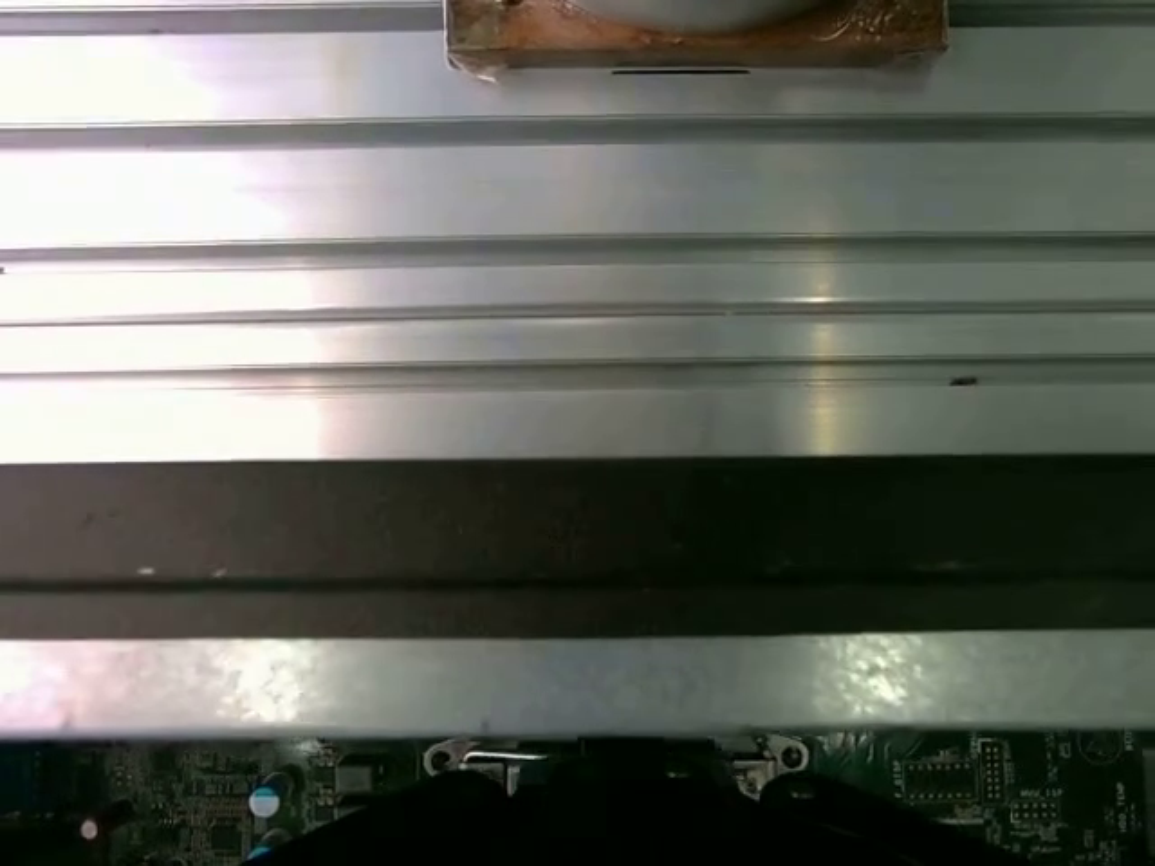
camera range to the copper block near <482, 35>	22.3 centimetres
